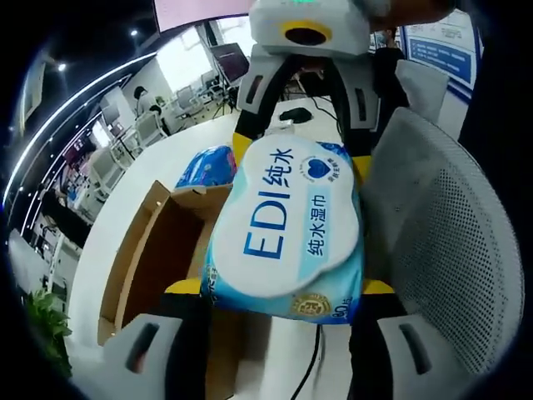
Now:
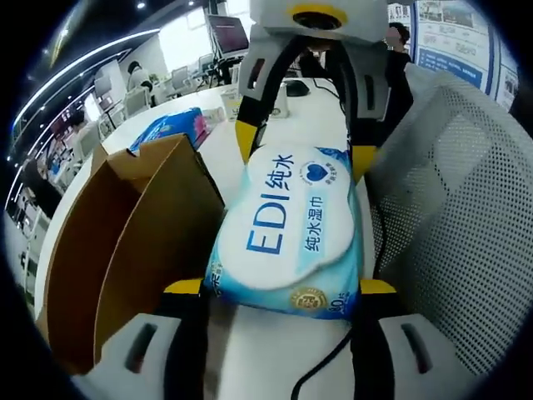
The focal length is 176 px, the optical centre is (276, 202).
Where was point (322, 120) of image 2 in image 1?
hidden
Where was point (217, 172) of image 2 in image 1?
hidden
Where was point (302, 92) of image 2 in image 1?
[306, 118]
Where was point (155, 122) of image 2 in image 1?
[194, 159]
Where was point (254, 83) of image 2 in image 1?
moved
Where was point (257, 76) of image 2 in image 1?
moved
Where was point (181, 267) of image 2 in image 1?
hidden
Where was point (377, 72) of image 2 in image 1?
moved
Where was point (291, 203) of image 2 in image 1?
moved
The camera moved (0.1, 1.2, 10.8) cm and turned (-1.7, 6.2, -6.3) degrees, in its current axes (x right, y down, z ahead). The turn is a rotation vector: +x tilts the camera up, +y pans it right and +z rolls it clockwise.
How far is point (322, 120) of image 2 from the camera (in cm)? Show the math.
In image 1: hidden, so can't triangulate
Estimated depth ≈ 28.0 cm
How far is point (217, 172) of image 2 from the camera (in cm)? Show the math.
In image 1: hidden, so can't triangulate
Estimated depth ≈ 21.9 cm
